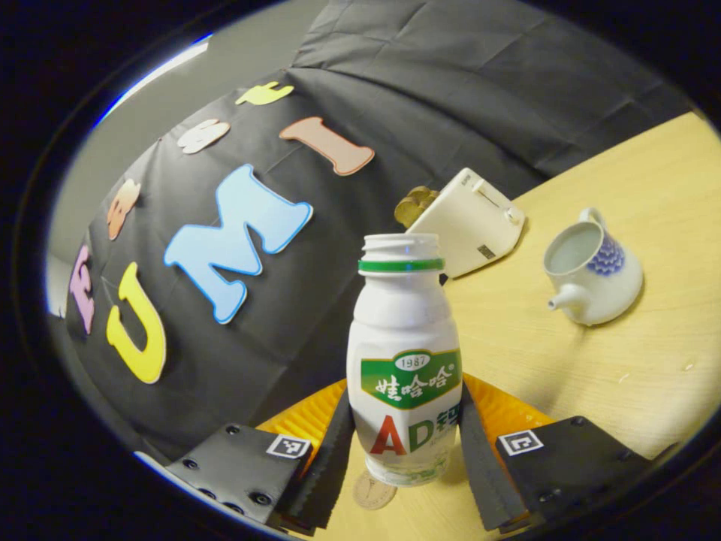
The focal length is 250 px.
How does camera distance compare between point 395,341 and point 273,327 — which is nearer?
point 395,341

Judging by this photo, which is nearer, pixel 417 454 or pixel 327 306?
pixel 417 454

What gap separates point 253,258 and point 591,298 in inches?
21.87

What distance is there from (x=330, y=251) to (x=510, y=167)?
52.4 cm

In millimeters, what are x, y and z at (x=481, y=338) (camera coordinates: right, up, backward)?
(136, -90, -240)

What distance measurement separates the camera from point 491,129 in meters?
0.46

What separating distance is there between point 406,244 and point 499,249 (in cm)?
27.8

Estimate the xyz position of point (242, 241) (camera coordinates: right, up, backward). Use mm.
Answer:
(-271, 74, -498)

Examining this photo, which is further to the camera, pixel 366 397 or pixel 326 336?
pixel 326 336

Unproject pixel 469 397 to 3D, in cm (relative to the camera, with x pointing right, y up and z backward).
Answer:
(5.0, -7.0, -9.2)

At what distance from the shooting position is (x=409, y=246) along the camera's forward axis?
0.288 feet

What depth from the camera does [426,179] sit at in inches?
21.08

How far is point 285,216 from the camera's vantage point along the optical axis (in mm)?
512

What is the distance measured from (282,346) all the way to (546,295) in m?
0.49

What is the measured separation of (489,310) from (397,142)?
0.51 meters

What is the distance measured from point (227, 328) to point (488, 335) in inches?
20.29

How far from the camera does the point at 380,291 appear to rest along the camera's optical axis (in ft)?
0.29

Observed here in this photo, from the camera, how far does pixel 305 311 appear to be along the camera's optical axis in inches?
19.56

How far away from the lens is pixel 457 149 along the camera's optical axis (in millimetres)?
503

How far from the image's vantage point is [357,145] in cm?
54.6

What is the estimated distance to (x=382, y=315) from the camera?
0.09 m
